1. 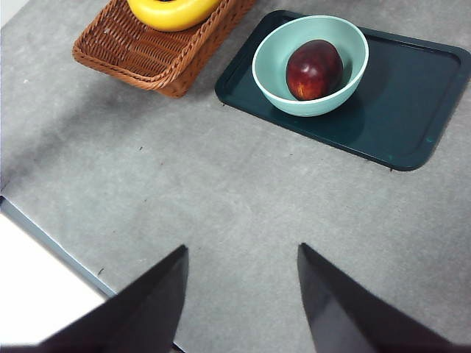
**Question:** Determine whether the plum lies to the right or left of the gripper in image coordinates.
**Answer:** right

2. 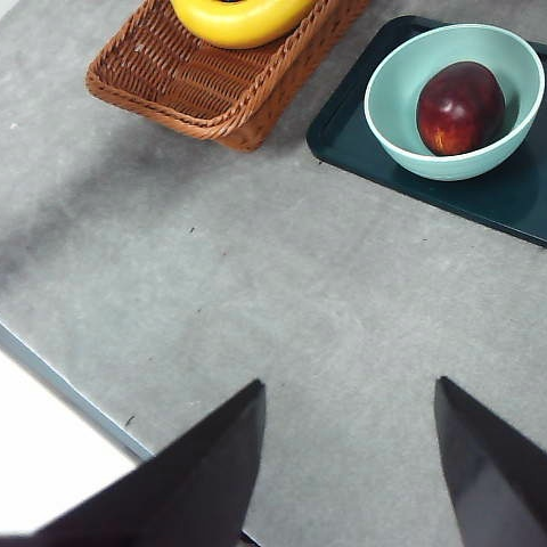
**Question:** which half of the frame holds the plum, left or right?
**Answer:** right

